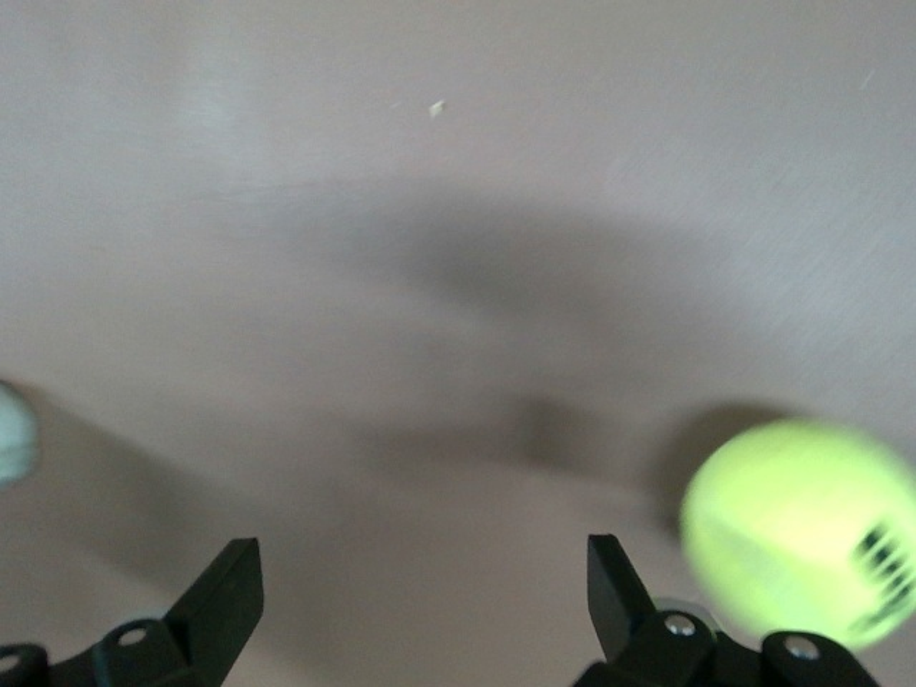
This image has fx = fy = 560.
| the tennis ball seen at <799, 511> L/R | Right |
